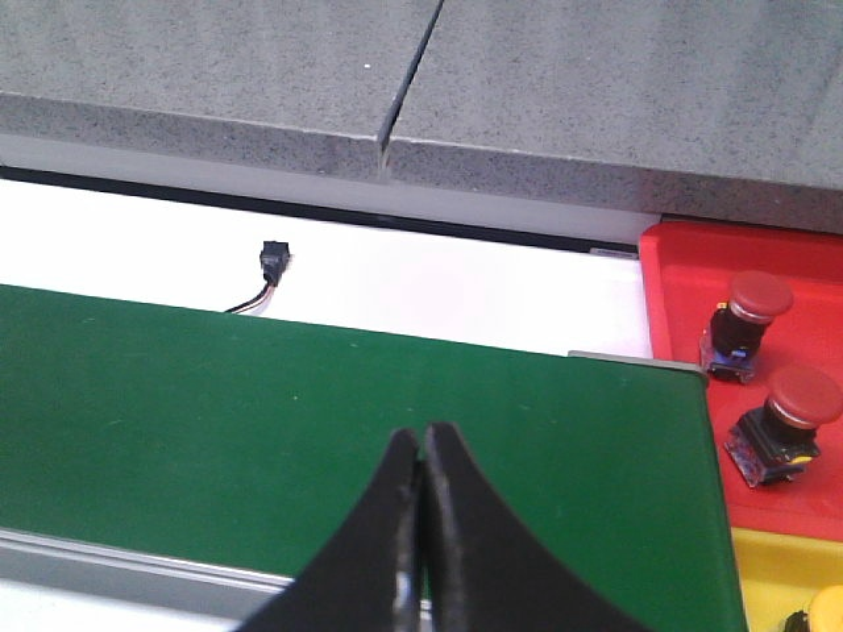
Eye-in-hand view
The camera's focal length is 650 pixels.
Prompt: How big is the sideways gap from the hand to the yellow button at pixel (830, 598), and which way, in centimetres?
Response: right by 21.1cm

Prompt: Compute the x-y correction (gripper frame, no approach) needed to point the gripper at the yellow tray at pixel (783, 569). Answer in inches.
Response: right by 7.6in, then down by 7.4in

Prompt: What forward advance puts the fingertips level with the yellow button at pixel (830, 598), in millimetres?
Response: 167mm

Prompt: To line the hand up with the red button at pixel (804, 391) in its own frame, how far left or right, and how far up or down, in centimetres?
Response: right by 20.4cm, then down by 9.9cm

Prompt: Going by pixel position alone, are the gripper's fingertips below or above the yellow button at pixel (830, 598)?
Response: above

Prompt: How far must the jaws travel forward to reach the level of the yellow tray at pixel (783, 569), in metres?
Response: 0.183m

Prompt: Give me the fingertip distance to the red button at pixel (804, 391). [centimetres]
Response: 31.5cm

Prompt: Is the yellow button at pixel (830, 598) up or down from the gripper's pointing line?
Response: down

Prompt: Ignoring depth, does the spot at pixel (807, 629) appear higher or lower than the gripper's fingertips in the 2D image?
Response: lower

